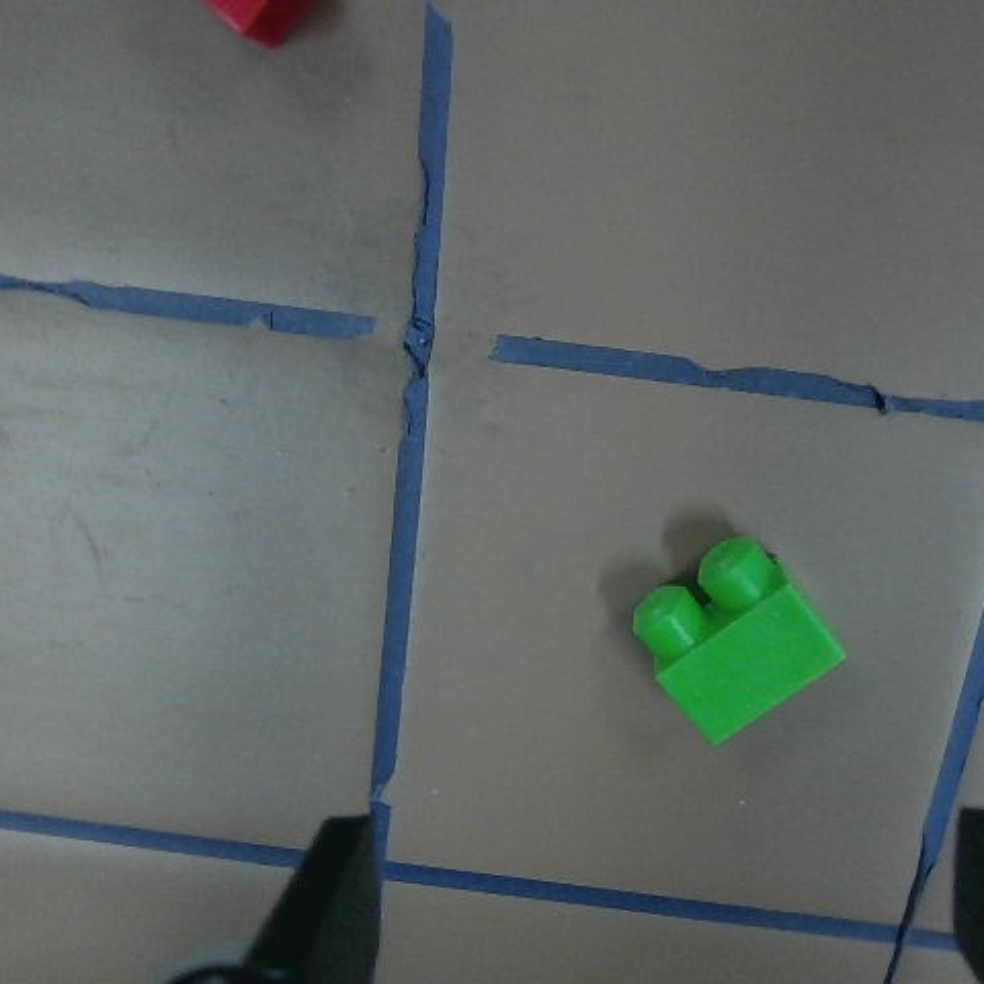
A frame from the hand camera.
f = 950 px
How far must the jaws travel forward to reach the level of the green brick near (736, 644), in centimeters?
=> 19.4
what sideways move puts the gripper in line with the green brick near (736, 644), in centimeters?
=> right 4.1
